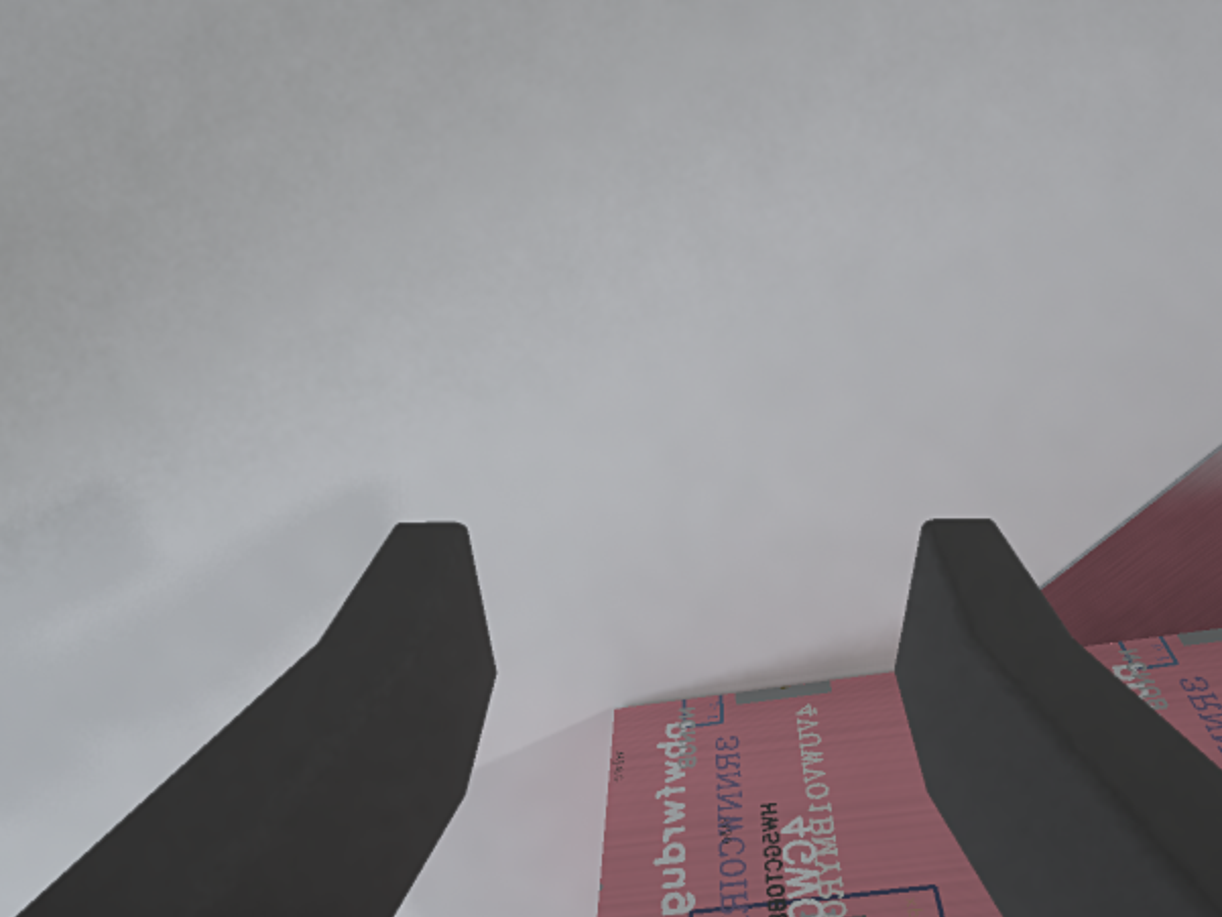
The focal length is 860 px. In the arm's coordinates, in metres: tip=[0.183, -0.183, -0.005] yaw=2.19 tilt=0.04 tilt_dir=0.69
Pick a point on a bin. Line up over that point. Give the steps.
Bin: pixel (879, 883)
Spot straight below the gripper: (691, 286)
Gap right in the image ~ 0.039 m
Gap up in the image ~ -0.107 m
Image right, in the arm's axes = (cos(yaw), sin(yaw)) = (cos(2.19), sin(2.19)) = (-0.580, 0.814)
Image up, in the arm's axes = (-sin(yaw), cos(yaw)) = (-0.814, -0.580)
Move = gap right * image right + gap up * image up = 0.039 * (-0.580, 0.814) + (-0.107) * (-0.814, -0.580) = (0.064, 0.094) m
New position = tip + move = (0.183, -0.183) + (0.064, 0.094) = (0.247, -0.089) m
Length of the move = sqrt(0.064**2 + 0.094**2) = 0.114 m
Lined up already (within 0.02 m)? 0.114 >= 0.02, so no
